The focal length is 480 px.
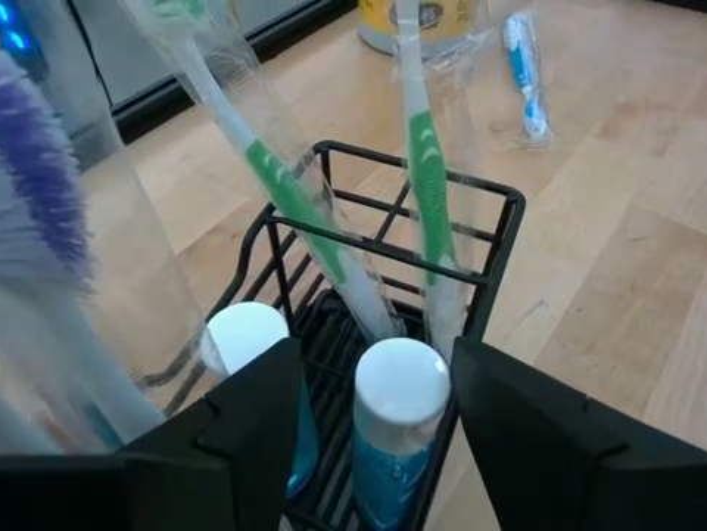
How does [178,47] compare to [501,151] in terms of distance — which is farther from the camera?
[501,151]

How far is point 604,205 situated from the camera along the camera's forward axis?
28.9cm

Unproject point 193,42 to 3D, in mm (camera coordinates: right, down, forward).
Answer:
(-36, -50, 105)

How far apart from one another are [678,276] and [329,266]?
20.3 centimetres

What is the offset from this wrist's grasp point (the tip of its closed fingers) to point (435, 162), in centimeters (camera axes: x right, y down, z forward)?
(2.0, -5.1, 3.6)

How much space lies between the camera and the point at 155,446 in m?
0.059

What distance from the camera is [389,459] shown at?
115 millimetres

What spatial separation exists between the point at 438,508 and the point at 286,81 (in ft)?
1.054

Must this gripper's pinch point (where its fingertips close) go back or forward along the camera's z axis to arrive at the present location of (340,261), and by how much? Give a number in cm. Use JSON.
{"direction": "forward", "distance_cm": 5.0}

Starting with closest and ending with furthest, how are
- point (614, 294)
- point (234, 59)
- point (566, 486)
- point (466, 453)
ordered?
1. point (566, 486)
2. point (234, 59)
3. point (466, 453)
4. point (614, 294)

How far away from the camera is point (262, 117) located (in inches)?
5.17

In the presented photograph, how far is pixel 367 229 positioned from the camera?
27.9 centimetres

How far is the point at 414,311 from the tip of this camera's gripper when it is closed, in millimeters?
126

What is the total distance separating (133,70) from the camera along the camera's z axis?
0.383m

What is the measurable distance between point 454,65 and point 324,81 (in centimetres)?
10.4

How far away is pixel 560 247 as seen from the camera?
0.885ft

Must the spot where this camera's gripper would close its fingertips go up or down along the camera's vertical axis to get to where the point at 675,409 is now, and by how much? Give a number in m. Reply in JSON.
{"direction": "down", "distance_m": 0.042}

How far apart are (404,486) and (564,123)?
297mm

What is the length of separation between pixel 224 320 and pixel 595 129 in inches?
12.24

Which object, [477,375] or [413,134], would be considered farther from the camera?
[413,134]

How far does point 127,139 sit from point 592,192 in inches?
12.21

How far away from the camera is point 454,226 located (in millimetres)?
160

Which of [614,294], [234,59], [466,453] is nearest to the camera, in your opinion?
[234,59]

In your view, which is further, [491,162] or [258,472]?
[491,162]

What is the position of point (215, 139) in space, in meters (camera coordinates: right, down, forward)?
(-0.098, -0.089, 0.334)

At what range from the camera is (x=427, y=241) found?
159 mm

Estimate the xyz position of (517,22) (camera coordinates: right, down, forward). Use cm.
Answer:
(13.9, -20.6, 41.1)
